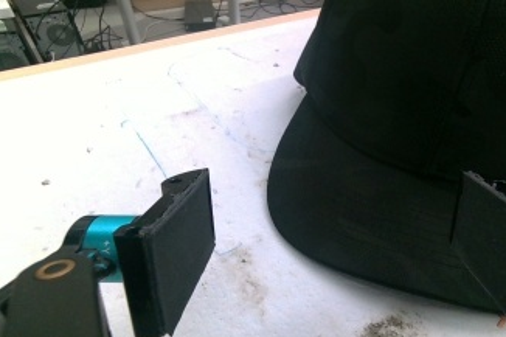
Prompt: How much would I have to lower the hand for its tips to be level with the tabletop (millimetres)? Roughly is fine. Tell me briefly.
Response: The fingertips are 65 mm off the tabletop.

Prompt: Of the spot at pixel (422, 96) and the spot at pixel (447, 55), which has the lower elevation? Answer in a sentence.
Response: Of the spot at pixel (422, 96) and the spot at pixel (447, 55), the spot at pixel (422, 96) is lower.

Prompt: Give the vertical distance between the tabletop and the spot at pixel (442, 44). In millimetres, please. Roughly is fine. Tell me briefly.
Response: The spot at pixel (442, 44) is 77 mm above the tabletop.

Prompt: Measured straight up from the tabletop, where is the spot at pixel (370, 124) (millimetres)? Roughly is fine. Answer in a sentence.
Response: Measured up from the tabletop, the spot at pixel (370, 124) is at 21 mm.

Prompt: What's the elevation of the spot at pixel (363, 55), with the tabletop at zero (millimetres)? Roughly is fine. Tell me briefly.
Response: The spot at pixel (363, 55) is 60 mm above the tabletop.

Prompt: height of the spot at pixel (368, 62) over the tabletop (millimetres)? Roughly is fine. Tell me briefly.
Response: The spot at pixel (368, 62) is 56 mm above the tabletop.

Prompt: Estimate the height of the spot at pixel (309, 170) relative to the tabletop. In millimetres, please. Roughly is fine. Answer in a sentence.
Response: Relative to the tabletop, the height of the spot at pixel (309, 170) is 0 mm.

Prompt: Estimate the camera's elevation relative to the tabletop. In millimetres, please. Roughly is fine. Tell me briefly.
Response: The lens's height over the tabletop is 148 mm.

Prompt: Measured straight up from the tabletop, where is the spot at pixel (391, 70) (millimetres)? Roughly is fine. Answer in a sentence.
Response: Relative to the tabletop, the height of the spot at pixel (391, 70) is 56 mm.

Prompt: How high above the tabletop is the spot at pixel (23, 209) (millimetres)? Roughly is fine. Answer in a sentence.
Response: Measured up from the tabletop, the spot at pixel (23, 209) is at 0 mm.

